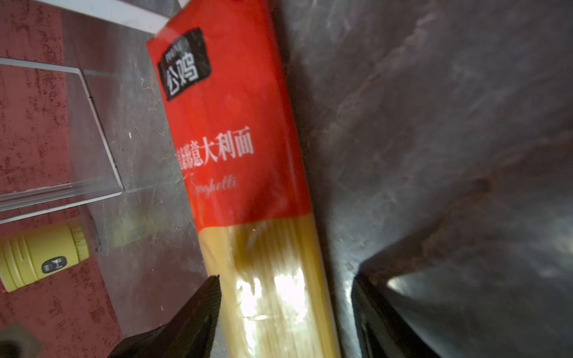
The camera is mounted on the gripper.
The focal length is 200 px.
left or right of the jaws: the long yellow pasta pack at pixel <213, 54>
left
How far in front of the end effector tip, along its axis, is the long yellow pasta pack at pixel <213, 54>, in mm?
41
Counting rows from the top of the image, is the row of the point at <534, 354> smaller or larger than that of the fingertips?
larger
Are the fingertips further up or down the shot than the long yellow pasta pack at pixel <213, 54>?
down
